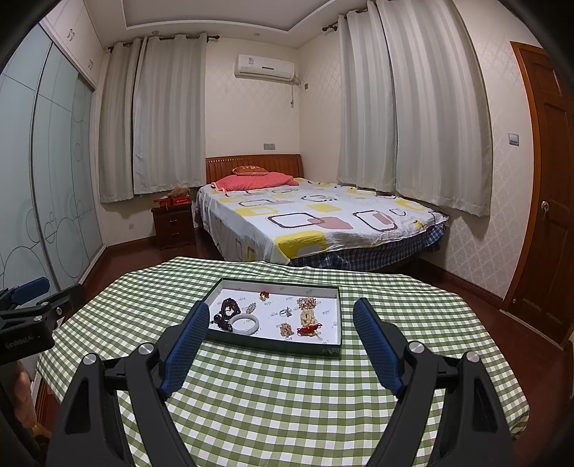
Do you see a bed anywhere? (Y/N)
Y
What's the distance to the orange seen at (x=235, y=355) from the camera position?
not in the image
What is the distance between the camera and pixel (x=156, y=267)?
around 79.5 centimetres
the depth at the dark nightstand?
around 223.9 centimetres
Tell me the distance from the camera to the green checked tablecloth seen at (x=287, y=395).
around 30.8 centimetres
